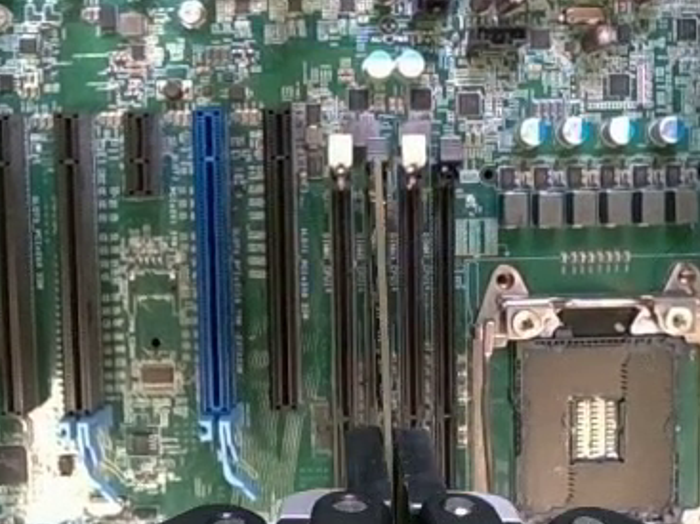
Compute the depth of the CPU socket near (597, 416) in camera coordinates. Approx. 23.6 centimetres.
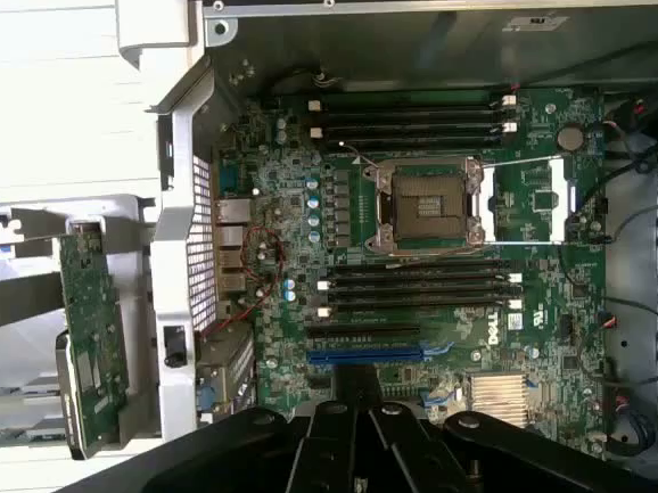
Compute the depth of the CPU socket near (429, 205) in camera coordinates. Approx. 35.8 centimetres.
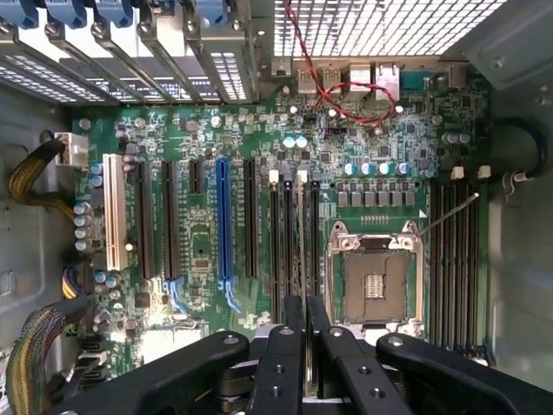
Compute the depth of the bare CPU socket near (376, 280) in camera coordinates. Approx. 26.9 centimetres.
